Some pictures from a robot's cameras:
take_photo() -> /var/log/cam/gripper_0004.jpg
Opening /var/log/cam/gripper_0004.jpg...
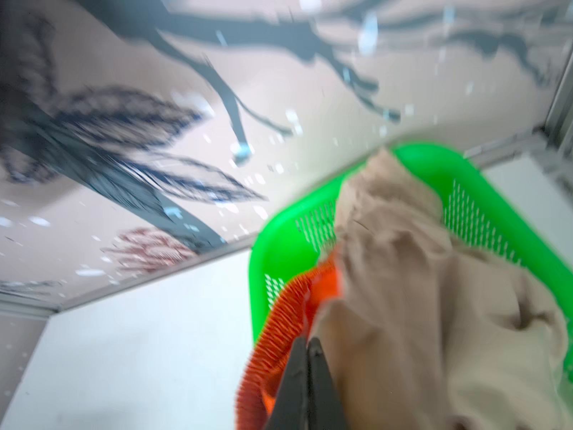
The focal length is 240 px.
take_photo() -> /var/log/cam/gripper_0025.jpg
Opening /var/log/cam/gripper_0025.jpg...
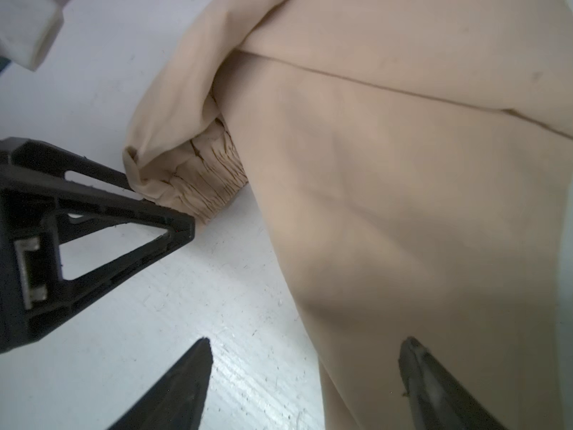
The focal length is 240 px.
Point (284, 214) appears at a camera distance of 6.4 inches.
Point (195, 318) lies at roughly 7.7 inches from the camera.
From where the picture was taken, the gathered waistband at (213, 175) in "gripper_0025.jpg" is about 7.8 inches away.
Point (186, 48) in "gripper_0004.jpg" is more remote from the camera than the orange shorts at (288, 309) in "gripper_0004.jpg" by 1.6 inches.
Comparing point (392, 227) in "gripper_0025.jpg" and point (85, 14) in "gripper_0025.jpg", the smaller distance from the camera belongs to point (392, 227) in "gripper_0025.jpg".
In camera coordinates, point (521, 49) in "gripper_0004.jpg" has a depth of 9.1 inches.
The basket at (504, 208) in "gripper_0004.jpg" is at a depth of 7.2 inches.
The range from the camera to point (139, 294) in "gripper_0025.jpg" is 8.4 inches.
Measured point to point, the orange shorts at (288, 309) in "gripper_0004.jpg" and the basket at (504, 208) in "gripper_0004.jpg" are 7.7 inches apart.
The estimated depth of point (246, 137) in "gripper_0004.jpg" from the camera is 13.0 inches.
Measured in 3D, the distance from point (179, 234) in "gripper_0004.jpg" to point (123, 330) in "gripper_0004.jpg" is 8.9 inches.
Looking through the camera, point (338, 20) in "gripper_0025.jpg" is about 6.0 inches away.
